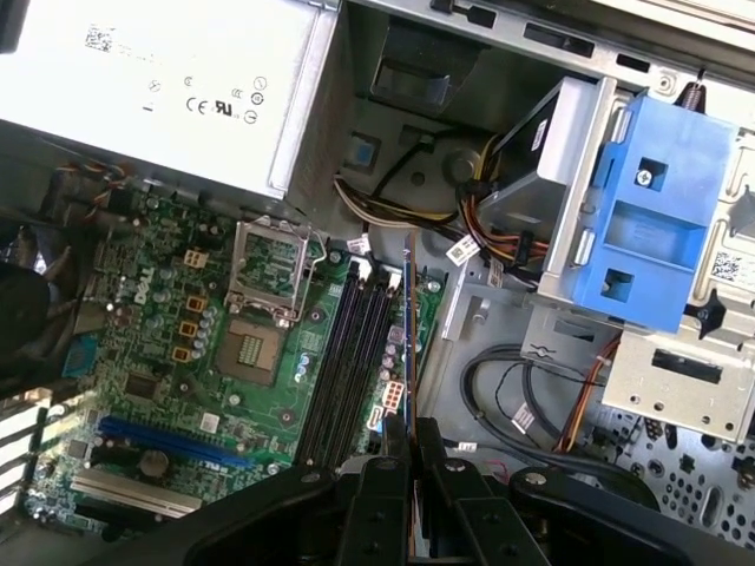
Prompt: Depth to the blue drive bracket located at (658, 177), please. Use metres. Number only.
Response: 0.175

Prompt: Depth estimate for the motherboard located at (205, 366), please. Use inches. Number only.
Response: 12.9

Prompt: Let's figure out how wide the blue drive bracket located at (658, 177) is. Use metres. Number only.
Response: 0.043

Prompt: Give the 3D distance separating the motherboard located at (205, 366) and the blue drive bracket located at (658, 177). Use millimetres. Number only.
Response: 291

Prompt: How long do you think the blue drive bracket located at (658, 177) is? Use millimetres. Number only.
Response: 81

